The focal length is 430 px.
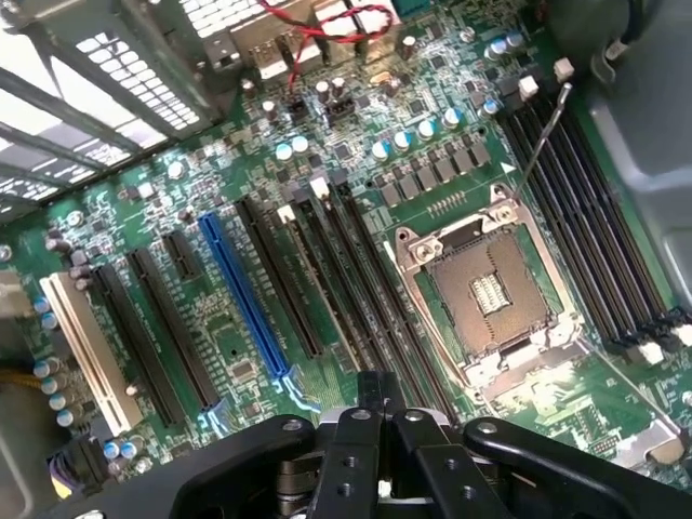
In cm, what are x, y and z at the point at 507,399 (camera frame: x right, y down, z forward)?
(8.6, 7.2, 22.4)

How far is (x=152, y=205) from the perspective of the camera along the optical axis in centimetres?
22.4

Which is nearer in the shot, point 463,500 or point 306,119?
point 463,500

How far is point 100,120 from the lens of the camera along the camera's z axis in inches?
6.91

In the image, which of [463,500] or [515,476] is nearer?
[463,500]

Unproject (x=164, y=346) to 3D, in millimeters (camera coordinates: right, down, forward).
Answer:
(-95, 43, 223)

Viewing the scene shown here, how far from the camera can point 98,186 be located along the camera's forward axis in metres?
0.223

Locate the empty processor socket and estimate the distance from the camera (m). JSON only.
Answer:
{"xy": [488, 293], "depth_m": 0.225}

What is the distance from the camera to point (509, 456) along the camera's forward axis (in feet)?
0.315

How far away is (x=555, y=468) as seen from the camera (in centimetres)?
8.8

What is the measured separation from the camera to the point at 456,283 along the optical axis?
224 mm

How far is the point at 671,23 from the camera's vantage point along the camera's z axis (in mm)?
168

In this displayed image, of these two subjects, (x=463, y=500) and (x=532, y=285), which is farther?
(x=532, y=285)

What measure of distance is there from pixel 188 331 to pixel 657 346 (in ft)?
0.782

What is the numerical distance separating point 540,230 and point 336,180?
11.2cm

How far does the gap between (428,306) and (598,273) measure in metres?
0.091

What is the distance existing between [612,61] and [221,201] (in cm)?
20.5

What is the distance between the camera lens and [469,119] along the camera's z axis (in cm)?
22.6
